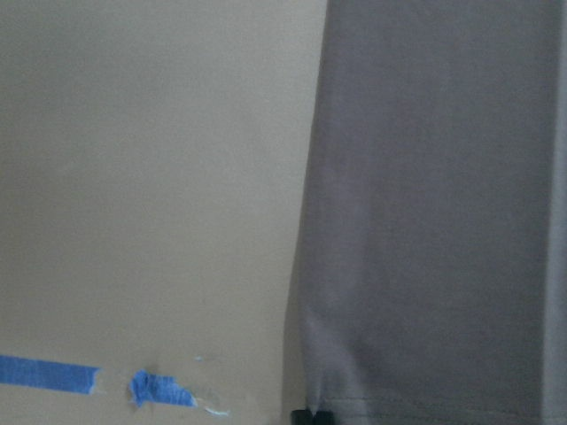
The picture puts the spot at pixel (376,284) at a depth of 172 millimeters.
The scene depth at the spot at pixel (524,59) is 185 millimeters.
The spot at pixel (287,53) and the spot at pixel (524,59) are 108 millimeters apart.
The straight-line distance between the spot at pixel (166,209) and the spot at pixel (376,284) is 92 millimeters.
